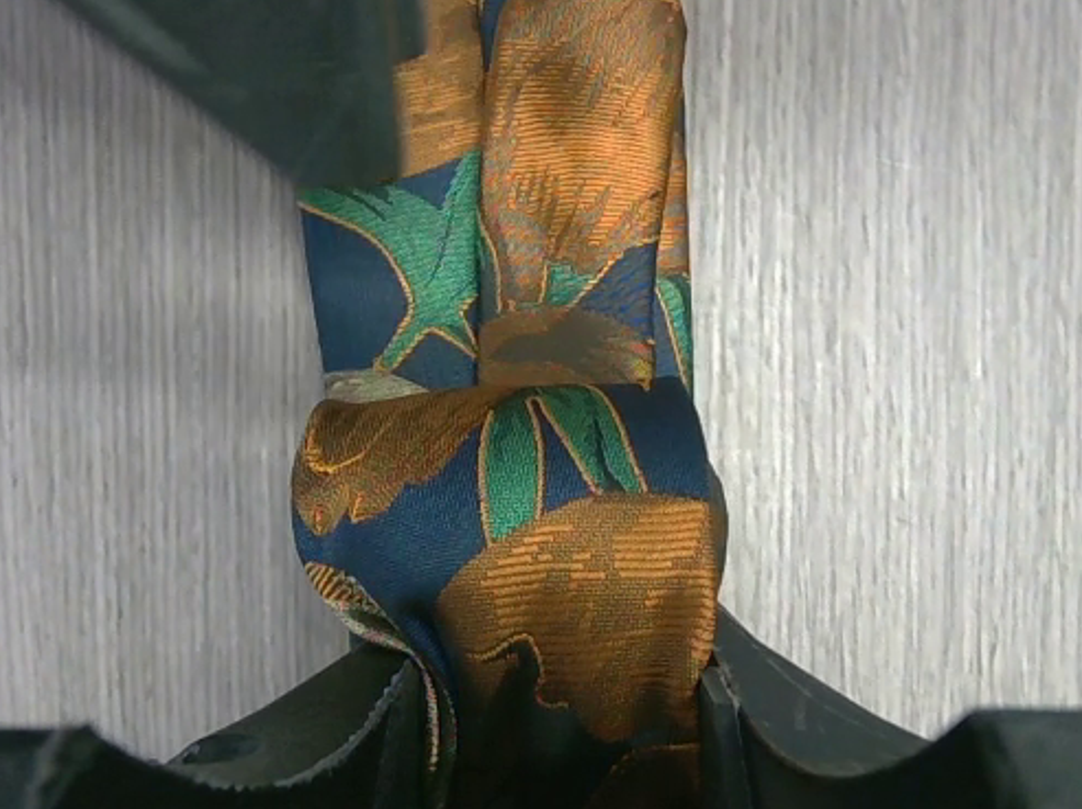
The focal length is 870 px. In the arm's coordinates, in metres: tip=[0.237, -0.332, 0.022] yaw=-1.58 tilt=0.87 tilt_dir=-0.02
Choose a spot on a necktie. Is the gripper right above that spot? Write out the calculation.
Necktie: at (510, 518)
Spot straight below the gripper: (568, 585)
Error right in the picture ≈ -0.007 m
Error up in the picture ≈ 0.014 m
Picture right, in the arm's axes = (cos(yaw), sin(yaw)) = (cos(-1.58), sin(-1.58)) = (-0.009, -1.000)
Picture up, in the arm's axes = (-sin(yaw), cos(yaw)) = (1.000, -0.009)
Move = error right · picture right + error up · picture up = -0.007 · (-0.009, -1.000) + 0.014 · (1.000, -0.009) = (0.014, 0.007) m
New position = tip + move = (0.237, -0.332) + (0.014, 0.007) = (0.251, -0.325) m
Length of the move = √(0.014² + 0.007²) = 0.016 m
Lined up (within 0.02 m)? 0.016 < 0.02, so yes
